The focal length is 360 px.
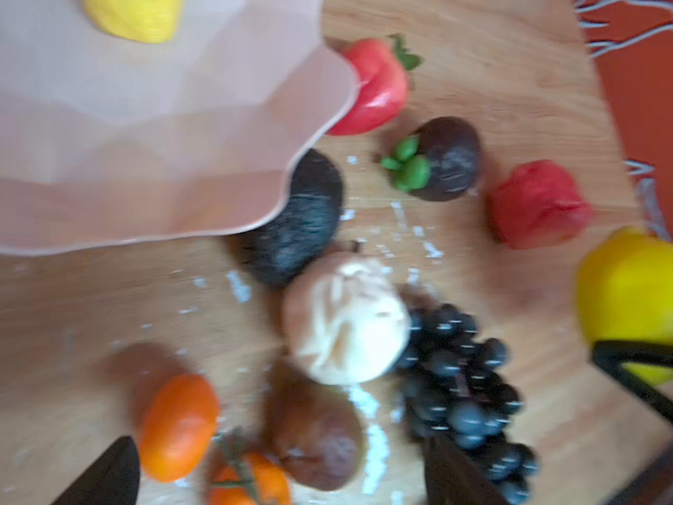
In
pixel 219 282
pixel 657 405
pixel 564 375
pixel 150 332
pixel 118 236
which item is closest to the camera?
pixel 118 236

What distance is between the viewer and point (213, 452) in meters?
0.184

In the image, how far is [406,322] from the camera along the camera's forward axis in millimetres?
199

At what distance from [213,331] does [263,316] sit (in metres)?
0.033

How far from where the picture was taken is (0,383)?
0.444 feet

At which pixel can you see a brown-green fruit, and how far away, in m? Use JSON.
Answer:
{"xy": [315, 441], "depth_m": 0.172}

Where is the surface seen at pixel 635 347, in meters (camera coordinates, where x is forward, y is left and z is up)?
(0.258, -0.182, -0.056)

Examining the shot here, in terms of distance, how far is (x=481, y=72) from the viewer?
1.402ft

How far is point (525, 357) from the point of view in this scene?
36.0cm

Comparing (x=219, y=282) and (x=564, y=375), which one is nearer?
(x=219, y=282)

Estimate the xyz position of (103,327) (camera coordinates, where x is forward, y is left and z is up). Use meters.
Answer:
(0.164, 0.119, -0.036)

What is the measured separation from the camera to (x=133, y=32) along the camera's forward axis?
18.3cm

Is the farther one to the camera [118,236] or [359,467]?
[359,467]

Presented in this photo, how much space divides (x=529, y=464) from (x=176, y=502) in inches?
8.50

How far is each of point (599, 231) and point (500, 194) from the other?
22.4cm

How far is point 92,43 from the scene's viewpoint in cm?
18.0

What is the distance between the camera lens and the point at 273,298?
8.81 inches

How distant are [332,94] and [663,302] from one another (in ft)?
0.774
